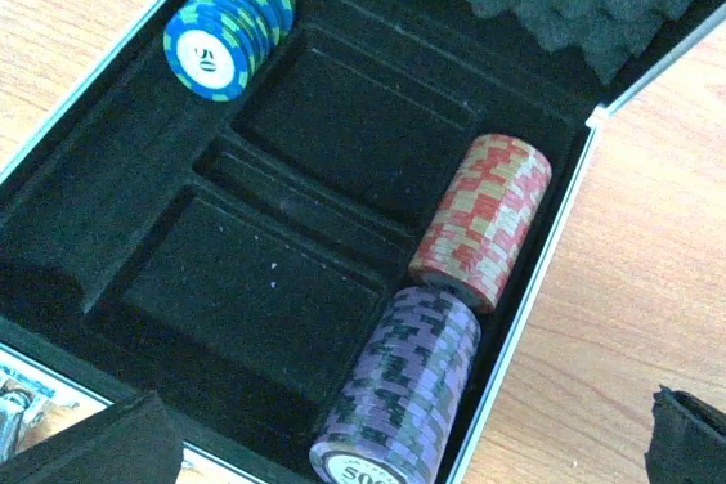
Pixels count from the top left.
The fingertips would come level with the case located at 238,281 after a forward move of 11.5 centimeters.
The left/right gap between the gripper fingers and the case located at 238,281 measures 7.5 centimeters left.
